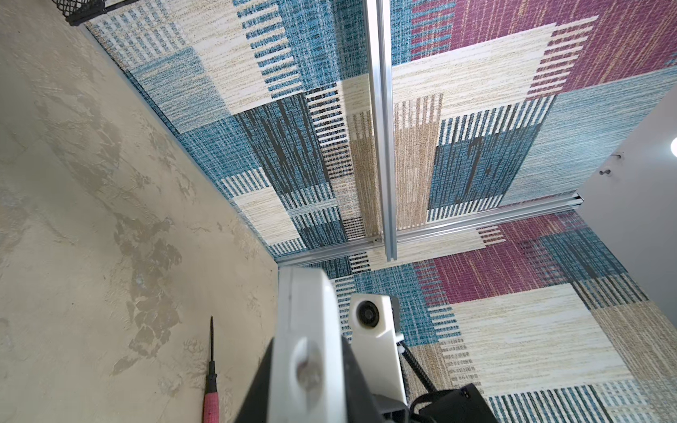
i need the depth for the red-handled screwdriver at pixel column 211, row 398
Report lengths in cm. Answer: Maybe 41.8 cm.
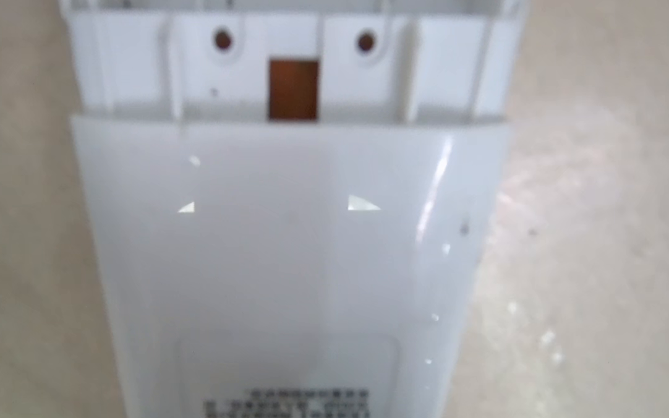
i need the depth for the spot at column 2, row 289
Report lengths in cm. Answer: Maybe 7.1 cm.
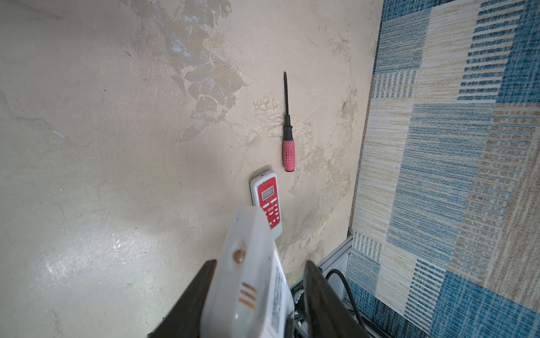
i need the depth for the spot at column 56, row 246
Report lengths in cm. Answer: Maybe 18.1 cm.
